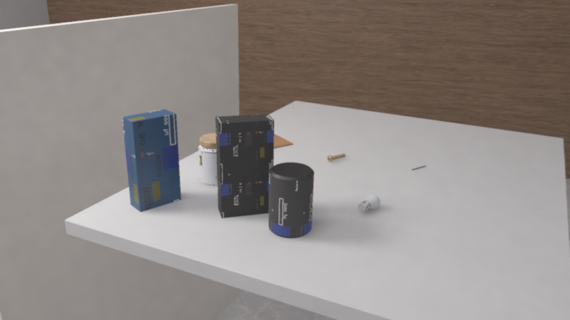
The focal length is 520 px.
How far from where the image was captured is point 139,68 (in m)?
1.327

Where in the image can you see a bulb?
(369, 203)

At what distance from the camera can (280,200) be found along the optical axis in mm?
830

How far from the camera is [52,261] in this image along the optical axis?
1180 mm

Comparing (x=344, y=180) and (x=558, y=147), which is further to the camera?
(x=558, y=147)

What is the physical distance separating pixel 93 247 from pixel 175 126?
0.539m

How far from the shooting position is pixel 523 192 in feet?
3.433

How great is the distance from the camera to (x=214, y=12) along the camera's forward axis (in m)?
1.588

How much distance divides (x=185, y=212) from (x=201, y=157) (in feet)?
0.455

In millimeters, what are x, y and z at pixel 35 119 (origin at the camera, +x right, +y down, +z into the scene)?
(-519, -85, 1073)

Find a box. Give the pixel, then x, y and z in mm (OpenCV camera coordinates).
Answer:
[152, 159], at (-235, -2, 915)

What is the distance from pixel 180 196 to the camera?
980 mm

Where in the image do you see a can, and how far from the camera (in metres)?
(291, 199), 0.825 metres

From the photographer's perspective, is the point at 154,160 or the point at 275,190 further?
the point at 154,160

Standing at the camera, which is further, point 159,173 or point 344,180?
point 344,180

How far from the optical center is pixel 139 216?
3.002 feet

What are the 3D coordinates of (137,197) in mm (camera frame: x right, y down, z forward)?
(-264, 67, 924)

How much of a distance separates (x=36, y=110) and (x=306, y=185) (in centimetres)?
62.0

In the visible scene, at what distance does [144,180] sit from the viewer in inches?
36.11

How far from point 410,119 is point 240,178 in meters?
0.791
